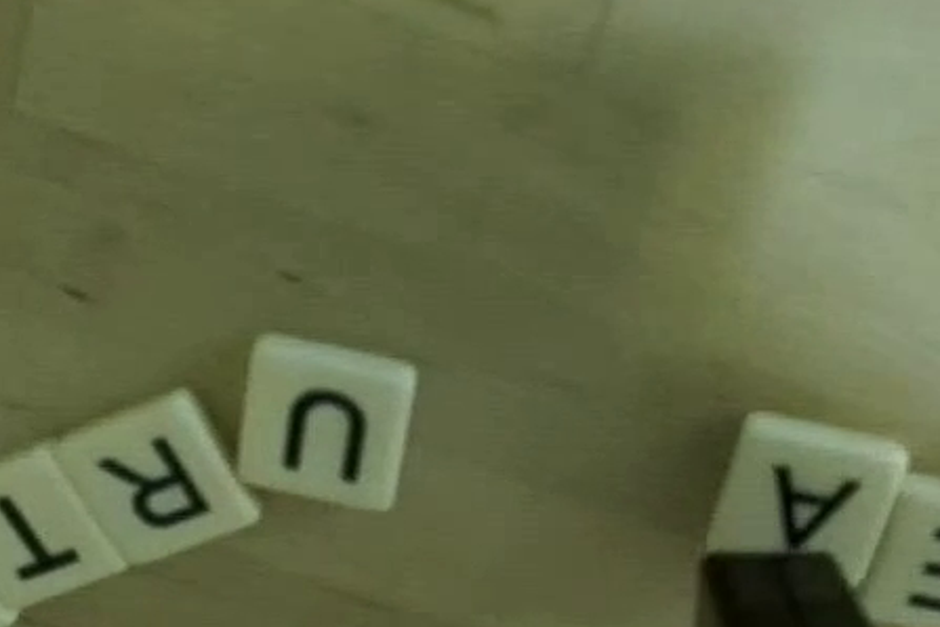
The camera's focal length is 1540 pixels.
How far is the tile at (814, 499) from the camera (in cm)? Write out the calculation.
True span ≈ 2.0 cm
Edges: (723, 477), (889, 518)
Apparent span = √((889 − 723)² + (518 − 477)²) = 171 px
Distance from the camera = focal length × true span / apparent span = 1540 × 2.0 / 171 = 18.0 cm
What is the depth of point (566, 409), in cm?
17.7
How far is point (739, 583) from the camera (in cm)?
15.7
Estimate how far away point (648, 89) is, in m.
0.157
